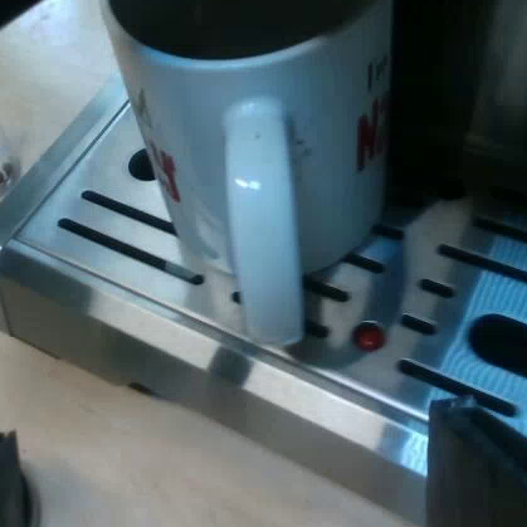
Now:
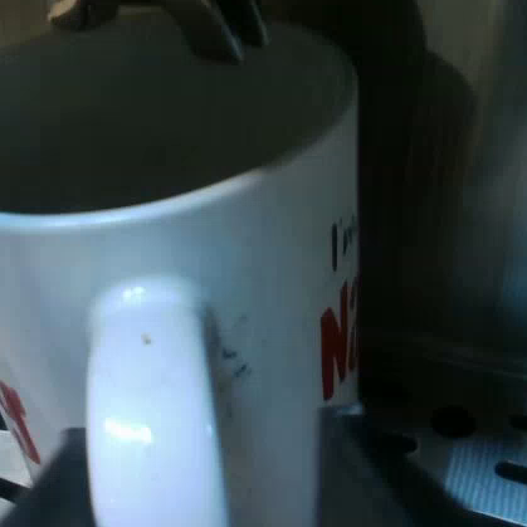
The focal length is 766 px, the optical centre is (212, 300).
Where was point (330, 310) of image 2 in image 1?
[364, 116]
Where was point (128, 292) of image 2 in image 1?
[245, 106]
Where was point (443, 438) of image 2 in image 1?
[440, 198]
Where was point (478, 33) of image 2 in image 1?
out of view
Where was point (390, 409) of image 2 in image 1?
[408, 178]
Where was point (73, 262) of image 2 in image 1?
[216, 88]
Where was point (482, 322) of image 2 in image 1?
[482, 118]
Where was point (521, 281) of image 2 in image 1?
[511, 90]
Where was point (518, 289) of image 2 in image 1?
[509, 96]
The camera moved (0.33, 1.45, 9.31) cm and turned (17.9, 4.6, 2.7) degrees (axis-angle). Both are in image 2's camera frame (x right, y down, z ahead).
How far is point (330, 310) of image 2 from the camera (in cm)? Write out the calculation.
Match in image 1: (364, 116)
Lens distortion: small
With the camera's turn undone = (364, 116) rotated by (-17.9, -4.6, -2.7) degrees = (295, 354)
Parallax in y = 354 - 310 = 44 px
Pixels from centre = 354 - 300 = 54 px
Depth = (focal length × move down - pixels from centre × move ahead) / parallax = (766 × 1.45 - 54 × 9.31) / 44 = (1110.7 - 502.74) / 44 = 607.96 / 44 = 13.8 cm
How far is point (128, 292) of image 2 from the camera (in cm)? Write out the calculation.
Match in image 1: (245, 106)
Lens distortion: small
With the camera's turn undone = (245, 106) rotated by (-17.9, -4.6, -2.7) degrees = (180, 350)
Parallax in y = 350 - 292 = 58 px
Pixels from centre = 350 - 300 = 50 px
Depth = (focal length × move down - pixels from centre × move ahead) / parallax = (766 × 1.45 - 50 × 9.31) / 58 = (1110.7 - 465.5) / 58 = 645.2 / 58 = 11.1 cm
